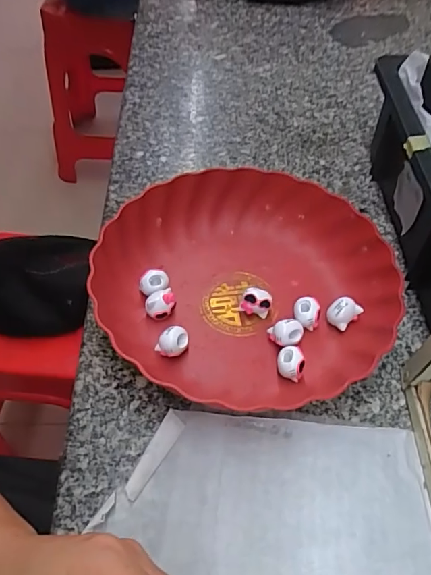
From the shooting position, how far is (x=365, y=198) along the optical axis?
1.661 feet

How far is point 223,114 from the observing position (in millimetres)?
603

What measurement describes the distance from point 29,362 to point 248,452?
1.504ft

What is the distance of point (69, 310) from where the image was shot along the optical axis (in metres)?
0.675

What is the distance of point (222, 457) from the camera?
302 mm

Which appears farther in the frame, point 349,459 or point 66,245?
point 66,245

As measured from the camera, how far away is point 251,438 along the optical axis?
1.027 feet

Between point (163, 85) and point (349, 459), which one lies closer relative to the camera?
point (349, 459)

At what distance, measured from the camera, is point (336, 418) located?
330mm

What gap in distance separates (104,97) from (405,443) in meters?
2.179

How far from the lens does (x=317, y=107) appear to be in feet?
2.046

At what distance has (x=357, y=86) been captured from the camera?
2.172 feet

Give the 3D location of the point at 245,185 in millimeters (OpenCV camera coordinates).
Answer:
(29, -94, 450)

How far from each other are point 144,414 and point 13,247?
0.441 metres

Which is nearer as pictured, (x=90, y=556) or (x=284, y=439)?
(x=90, y=556)

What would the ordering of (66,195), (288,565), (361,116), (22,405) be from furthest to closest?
(66,195) > (22,405) > (361,116) > (288,565)

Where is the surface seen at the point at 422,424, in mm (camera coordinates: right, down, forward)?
(152, 103, 316)

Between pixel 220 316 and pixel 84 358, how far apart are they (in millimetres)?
121

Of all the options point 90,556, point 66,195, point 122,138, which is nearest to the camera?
point 90,556

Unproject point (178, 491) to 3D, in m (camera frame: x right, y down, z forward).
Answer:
(-0.026, 0.142, 0.285)

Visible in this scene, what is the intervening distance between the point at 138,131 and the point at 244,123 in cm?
13.2

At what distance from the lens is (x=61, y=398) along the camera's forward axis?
2.191 ft

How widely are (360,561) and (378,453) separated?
7.6 centimetres
